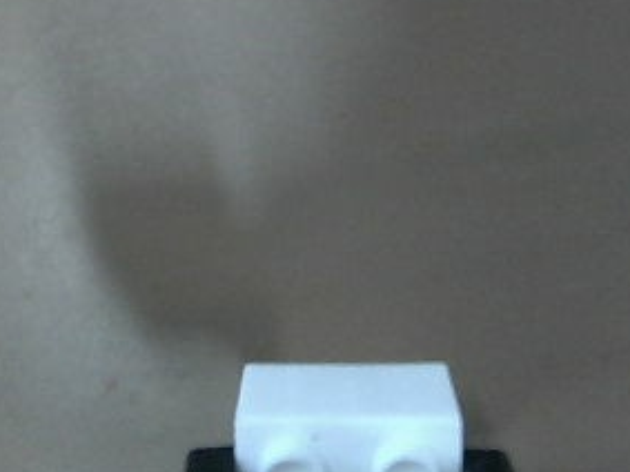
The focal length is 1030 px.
is the camera less than 10 centimeters away from pixel (219, 132)
Reply YES or NO.
Answer:
NO
What distance is there between pixel (161, 132) and pixel (352, 159)?
Answer:
About 3.4 centimeters, straight-line.
Need depth of pixel (52, 366) from the camera.
Answer:
The camera is 18.9 centimeters from pixel (52, 366).
